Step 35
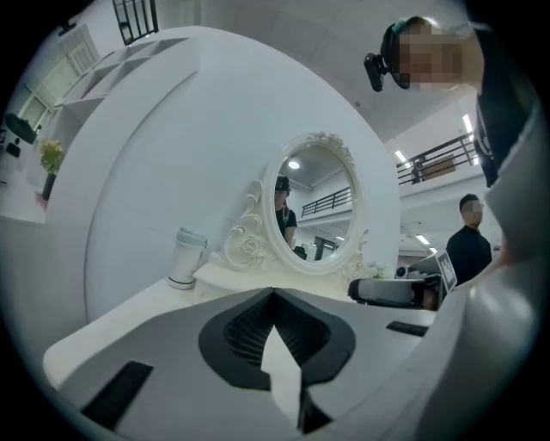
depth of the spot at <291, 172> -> It's 0.564 m away.
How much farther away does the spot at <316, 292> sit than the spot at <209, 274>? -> Close to 0.167 m.
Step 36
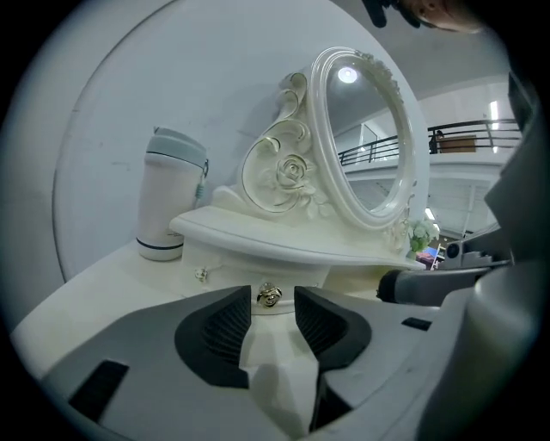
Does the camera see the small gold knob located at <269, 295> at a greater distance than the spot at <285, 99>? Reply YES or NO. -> NO
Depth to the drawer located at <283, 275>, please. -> Depth: 0.128 m.
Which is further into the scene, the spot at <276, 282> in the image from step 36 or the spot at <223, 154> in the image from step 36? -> It's the spot at <223, 154> in the image from step 36.
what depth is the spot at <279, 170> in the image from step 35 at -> The depth is 0.497 m.
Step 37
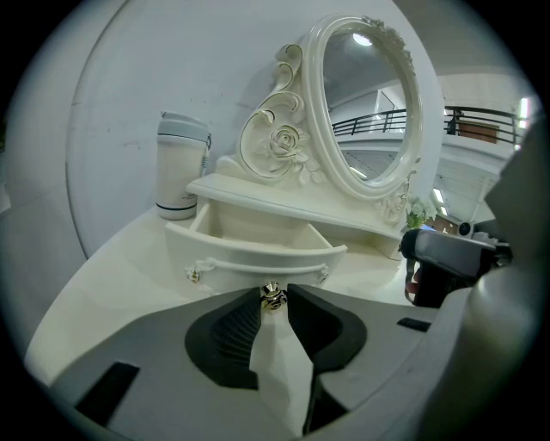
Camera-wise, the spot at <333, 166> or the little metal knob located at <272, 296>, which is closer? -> Pretty sure it's the little metal knob located at <272, 296>.
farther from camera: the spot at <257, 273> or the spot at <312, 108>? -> Looks like the spot at <312, 108>.
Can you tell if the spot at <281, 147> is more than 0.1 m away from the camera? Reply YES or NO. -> YES
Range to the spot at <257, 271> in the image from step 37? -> Looks like 0.099 m.
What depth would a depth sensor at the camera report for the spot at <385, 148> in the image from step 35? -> Looks like 0.991 m.
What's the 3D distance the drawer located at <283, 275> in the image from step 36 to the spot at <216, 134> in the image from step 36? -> ~0.292 m
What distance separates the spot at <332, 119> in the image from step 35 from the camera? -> 0.744 m, roughly.
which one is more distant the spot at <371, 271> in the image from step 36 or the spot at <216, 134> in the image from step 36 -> That would be the spot at <371, 271> in the image from step 36.
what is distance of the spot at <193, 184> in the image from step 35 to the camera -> Depth: 0.449 m.
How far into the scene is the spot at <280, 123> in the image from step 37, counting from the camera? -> 0.226 m or so.
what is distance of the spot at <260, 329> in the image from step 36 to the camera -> Looks like 0.111 m.
